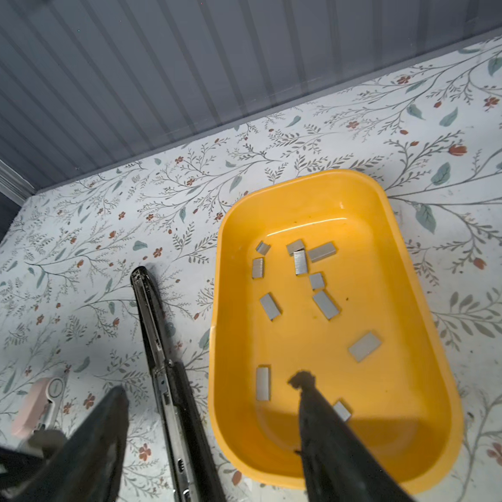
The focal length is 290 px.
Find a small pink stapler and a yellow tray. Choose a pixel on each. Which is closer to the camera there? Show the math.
Small pink stapler: pixel (43, 400), depth ≈ 36.4 cm
Yellow tray: pixel (399, 395), depth ≈ 22.7 cm
Depths: 22.7 < 36.4
Answer: yellow tray
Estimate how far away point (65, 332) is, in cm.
44.3
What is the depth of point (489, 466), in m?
0.191
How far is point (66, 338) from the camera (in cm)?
43.6
